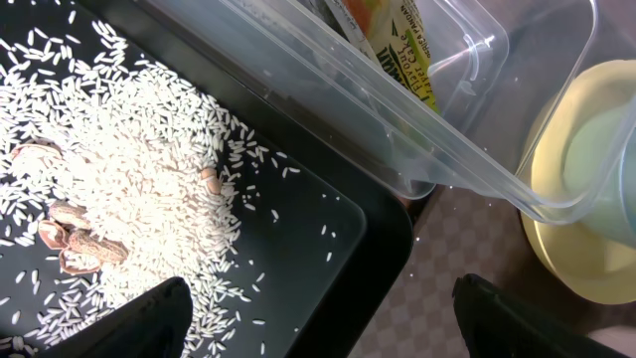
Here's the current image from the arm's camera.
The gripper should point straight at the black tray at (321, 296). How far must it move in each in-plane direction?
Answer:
Right by 0.001 m; down by 0.084 m.
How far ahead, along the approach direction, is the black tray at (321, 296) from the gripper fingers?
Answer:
Roughly 0.080 m.
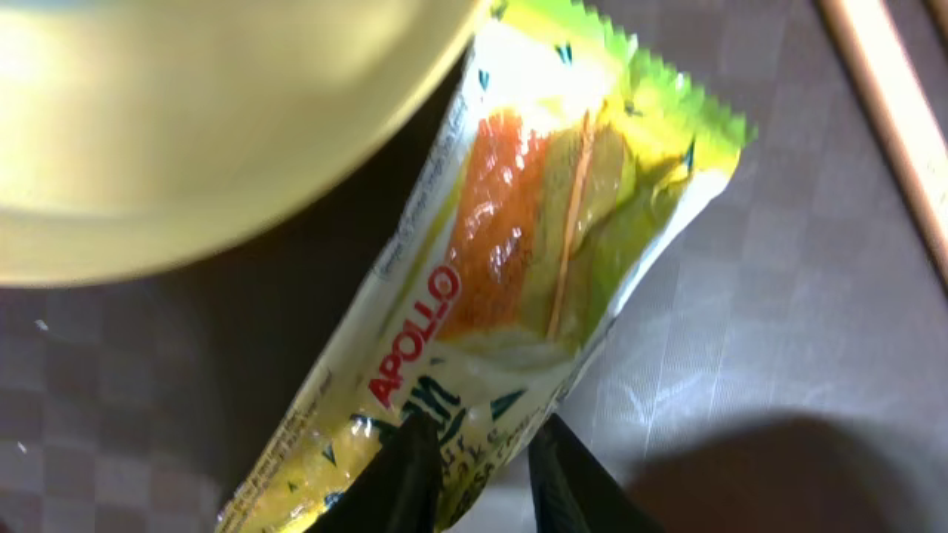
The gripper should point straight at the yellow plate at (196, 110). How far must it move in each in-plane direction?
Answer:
Left by 0.057 m; up by 0.058 m.
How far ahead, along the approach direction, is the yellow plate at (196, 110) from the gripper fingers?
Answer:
Roughly 0.032 m.
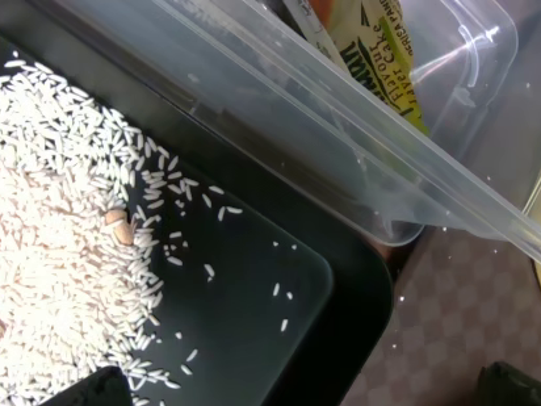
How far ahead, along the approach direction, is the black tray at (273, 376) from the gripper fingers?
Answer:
Roughly 0.082 m.
